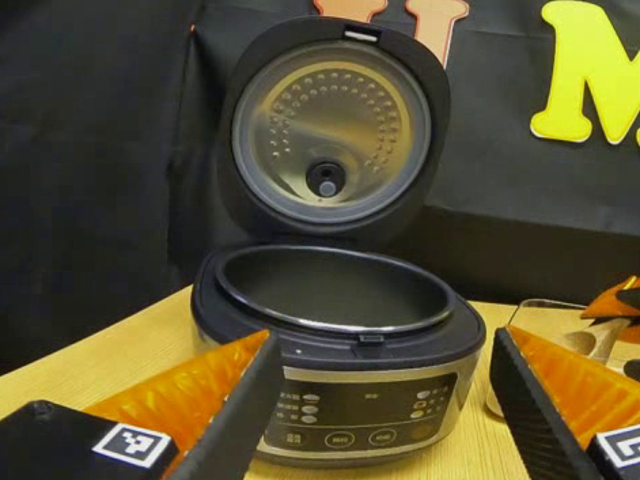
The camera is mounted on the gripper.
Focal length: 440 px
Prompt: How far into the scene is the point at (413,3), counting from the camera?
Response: 26.9 inches

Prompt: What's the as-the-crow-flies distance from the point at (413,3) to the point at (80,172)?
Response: 29.8 inches

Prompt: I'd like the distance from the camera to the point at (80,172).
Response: 30.1 inches

